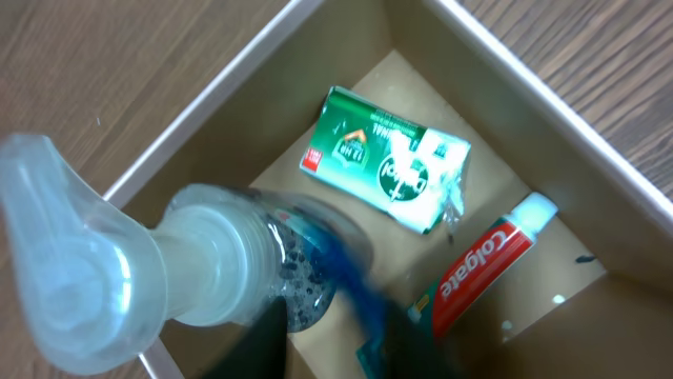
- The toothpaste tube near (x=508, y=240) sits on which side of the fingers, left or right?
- Right.
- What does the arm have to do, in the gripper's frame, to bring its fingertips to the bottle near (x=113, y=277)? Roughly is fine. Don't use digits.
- Five centimetres to the left, two centimetres up, one centimetre back.
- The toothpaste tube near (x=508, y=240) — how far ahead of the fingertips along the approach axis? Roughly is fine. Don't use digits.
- Eight centimetres.
